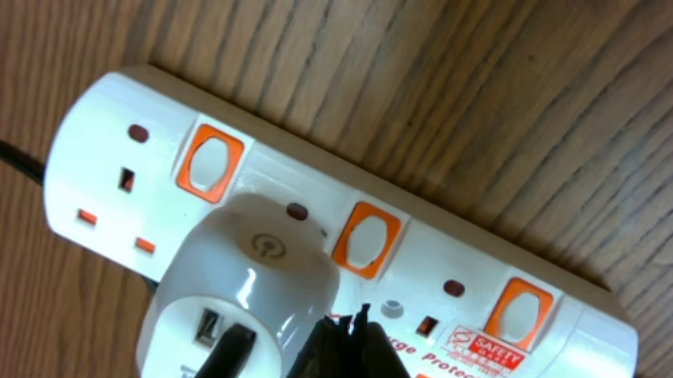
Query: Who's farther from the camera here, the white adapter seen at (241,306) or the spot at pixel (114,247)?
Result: The spot at pixel (114,247).
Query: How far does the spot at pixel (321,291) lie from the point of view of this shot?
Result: 11.6 cm.
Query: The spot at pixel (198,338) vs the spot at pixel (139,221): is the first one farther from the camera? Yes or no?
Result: No.
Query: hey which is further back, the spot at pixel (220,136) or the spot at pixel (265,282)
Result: The spot at pixel (220,136).
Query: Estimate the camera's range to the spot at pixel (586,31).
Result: 12.0 cm.
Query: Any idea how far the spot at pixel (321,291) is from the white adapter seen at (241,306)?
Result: 2.1 cm.
